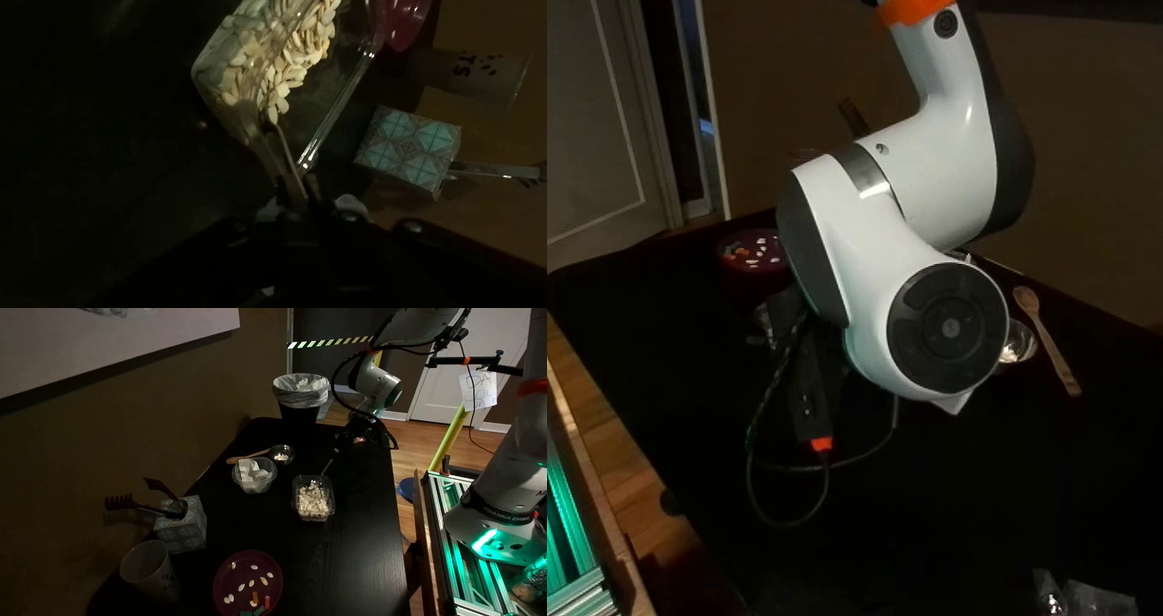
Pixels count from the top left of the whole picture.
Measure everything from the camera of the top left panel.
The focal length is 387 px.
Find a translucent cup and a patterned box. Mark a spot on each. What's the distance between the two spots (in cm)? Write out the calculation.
Translucent cup: pixel (493, 84), depth: about 61.1 cm
Patterned box: pixel (406, 147), depth: about 60.4 cm
Gap across the image: about 17.2 cm
Depth gap = 61.1 - 60.4 = 0.7 cm
Distance = sqrt(gap across the image^2 + depth gap^2) = sqrt(17.2^2 + 0.7^2) = 17.2 cm
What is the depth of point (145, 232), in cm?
30.1
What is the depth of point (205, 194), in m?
0.348
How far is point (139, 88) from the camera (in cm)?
24.7
